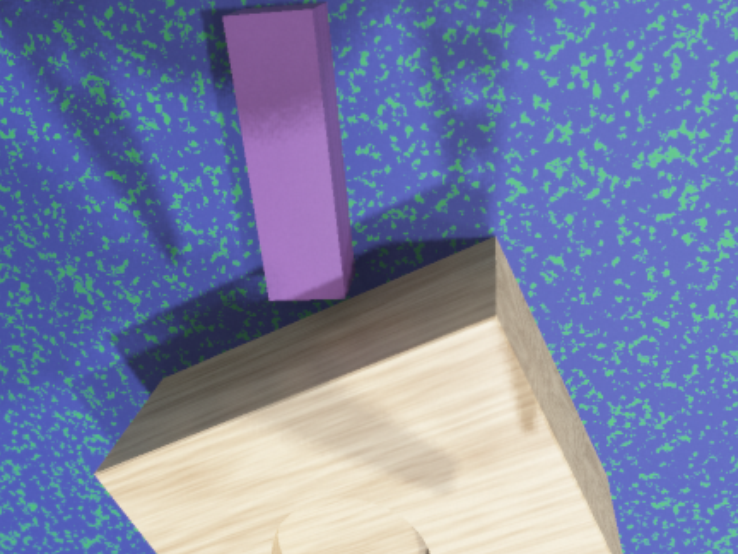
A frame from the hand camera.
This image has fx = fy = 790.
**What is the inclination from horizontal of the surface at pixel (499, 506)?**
0 degrees.

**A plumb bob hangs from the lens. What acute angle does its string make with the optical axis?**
24 degrees.

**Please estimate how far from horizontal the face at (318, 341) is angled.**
90 degrees.

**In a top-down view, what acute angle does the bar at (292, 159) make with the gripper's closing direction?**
86 degrees.

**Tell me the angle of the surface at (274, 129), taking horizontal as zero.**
0 degrees.

